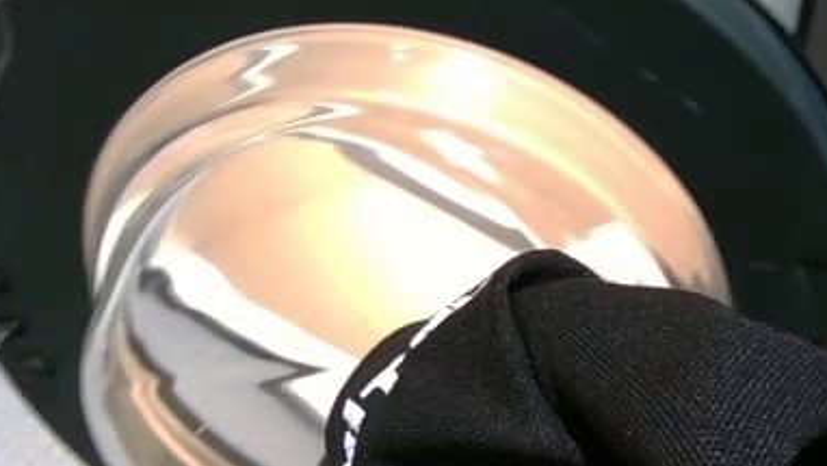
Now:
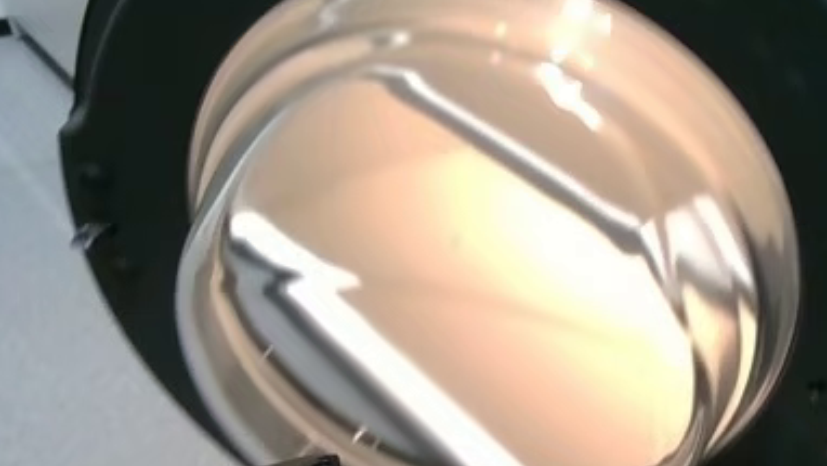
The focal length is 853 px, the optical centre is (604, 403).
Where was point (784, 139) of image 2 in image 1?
[693, 167]
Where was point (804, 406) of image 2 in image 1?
hidden
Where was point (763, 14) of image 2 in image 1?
[652, 45]
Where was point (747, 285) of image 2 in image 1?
hidden
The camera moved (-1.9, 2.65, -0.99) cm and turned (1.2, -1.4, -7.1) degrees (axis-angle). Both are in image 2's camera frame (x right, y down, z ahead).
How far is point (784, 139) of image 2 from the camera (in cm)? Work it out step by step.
In image 1: (693, 167)
Lens distortion: small
Corrected for the turn = (693, 167) rotated by (-1.2, 1.4, 7.1) degrees = (741, 199)
Shift in y = 199 - 139 = 60 px
Pixels from centre = 199 - 403 = -204 px
Depth = (focal length · move down - pixels from centre · move ahead) / shift = (853 · 2.65 - (-204) · (-0.99)) / 60 = (2260.45 - 201.96) / 60 = 2058.49 / 60 = 34.3 cm
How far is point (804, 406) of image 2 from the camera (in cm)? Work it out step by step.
In image 1: hidden, so can't triangulate
Depth by eye ≈ 42.6 cm
